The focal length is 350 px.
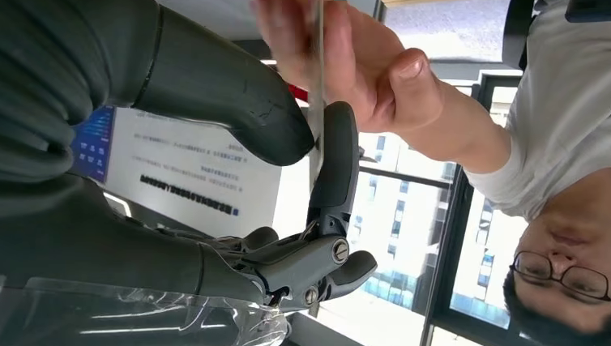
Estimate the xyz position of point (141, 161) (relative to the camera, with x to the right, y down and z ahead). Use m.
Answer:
(-2.175, -0.150, 4.663)

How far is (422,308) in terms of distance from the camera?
12.421ft

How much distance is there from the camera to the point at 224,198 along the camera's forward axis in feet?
12.471

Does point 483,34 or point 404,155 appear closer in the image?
point 483,34

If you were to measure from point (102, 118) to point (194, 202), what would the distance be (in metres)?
2.422

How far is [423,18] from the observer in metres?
2.434

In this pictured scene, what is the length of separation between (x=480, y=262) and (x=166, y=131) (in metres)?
3.922

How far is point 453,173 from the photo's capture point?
364.6cm

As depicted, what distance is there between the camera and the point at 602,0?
11.81 inches

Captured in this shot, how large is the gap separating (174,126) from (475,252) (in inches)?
146.39

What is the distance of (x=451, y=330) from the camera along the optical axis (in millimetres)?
3572

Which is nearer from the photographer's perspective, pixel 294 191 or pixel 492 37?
pixel 492 37

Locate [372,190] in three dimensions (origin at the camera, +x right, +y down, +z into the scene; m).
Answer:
(0.799, 0.213, 4.158)

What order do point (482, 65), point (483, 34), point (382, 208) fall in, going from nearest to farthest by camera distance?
point (483, 34) < point (482, 65) < point (382, 208)

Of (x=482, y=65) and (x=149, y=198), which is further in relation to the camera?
(x=149, y=198)

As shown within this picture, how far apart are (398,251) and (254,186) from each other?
70.85 inches

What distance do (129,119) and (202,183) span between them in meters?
1.771

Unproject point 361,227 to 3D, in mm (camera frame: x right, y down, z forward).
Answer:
(685, 660, 4226)

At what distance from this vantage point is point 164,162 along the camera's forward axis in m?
4.411

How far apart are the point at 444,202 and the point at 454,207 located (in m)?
0.205

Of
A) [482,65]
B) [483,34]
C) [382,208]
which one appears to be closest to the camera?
[483,34]

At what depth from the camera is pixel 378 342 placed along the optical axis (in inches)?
158.15

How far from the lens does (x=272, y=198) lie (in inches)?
136.75
